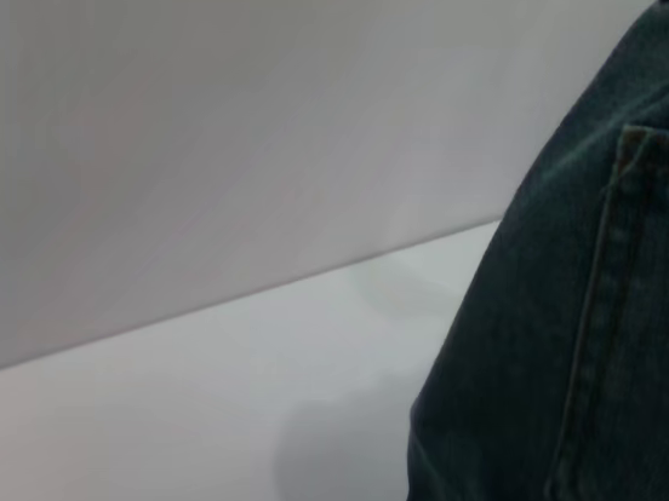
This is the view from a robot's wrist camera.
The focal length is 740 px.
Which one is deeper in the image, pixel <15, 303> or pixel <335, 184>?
pixel <335, 184>
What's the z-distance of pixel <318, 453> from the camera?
30 centimeters
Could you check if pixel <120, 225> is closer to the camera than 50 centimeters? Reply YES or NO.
YES
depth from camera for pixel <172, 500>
27 centimeters
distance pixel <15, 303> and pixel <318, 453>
14 centimeters
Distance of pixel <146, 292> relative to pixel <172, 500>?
12 centimeters
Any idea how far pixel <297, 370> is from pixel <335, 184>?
13 centimeters
